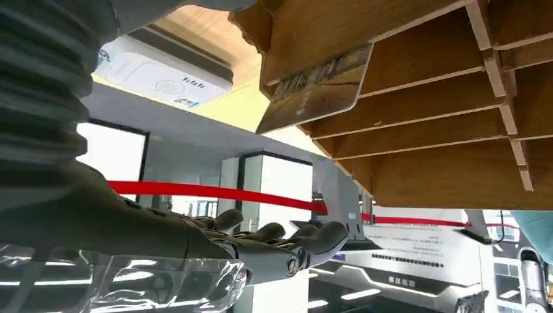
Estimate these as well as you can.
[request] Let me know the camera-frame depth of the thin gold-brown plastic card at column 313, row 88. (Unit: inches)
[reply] 4.9
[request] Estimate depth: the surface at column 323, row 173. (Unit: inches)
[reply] 57.2
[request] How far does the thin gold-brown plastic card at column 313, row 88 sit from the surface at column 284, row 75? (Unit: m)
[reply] 0.030
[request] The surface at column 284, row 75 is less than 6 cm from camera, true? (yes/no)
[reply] no
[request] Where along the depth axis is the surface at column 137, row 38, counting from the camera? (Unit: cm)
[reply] 22.3
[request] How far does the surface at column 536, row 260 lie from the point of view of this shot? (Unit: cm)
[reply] 131.2
